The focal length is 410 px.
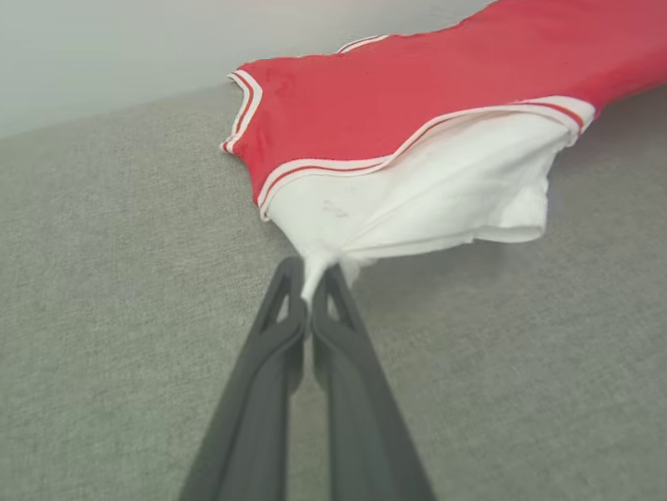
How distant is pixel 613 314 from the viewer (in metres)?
0.180

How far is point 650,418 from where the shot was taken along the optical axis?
0.156 m

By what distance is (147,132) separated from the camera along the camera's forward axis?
306 millimetres

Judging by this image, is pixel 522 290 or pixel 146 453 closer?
pixel 146 453

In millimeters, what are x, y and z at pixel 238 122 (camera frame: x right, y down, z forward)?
(-67, -91, 287)

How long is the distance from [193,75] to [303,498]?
513mm

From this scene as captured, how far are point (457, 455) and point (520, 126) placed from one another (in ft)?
0.427

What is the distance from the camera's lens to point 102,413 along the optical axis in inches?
6.65

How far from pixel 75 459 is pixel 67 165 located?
8.29 inches

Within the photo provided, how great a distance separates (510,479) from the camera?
0.147 m

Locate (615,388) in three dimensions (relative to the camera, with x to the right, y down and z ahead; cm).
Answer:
(11.2, 5.5, 16.2)

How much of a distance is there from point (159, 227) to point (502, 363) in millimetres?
190

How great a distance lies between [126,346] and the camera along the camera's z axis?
187mm

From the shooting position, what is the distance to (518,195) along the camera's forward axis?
0.535 ft

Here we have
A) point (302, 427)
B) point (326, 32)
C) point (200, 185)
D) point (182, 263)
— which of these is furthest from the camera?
point (326, 32)

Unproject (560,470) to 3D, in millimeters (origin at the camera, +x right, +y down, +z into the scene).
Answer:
(82, 79, 148)

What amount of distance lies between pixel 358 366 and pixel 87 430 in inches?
5.96

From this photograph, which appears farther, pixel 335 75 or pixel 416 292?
pixel 335 75

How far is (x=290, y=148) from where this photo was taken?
233mm

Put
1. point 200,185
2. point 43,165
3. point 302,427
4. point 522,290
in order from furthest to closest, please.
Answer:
point 43,165, point 200,185, point 522,290, point 302,427

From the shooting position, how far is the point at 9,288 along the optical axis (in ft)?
0.704

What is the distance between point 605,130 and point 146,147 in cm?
30.4

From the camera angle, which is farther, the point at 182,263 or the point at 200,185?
the point at 200,185
